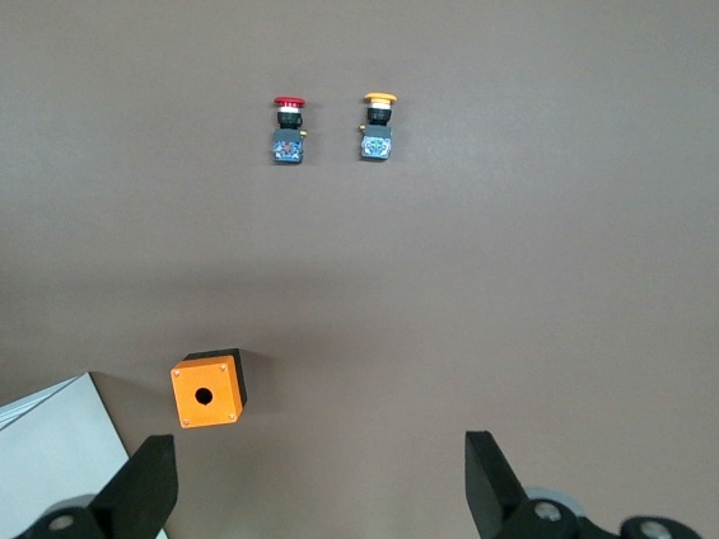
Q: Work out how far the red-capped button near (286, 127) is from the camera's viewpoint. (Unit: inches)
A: 23.7 inches.
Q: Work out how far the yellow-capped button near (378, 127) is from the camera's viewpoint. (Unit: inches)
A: 23.4 inches.
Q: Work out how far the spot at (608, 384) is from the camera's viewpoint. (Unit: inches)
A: 26.4 inches.
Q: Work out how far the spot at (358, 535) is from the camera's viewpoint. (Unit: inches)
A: 27.8 inches.
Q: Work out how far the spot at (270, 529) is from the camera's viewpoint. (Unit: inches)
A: 27.8 inches.
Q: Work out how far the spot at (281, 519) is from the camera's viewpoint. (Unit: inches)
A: 27.7 inches.
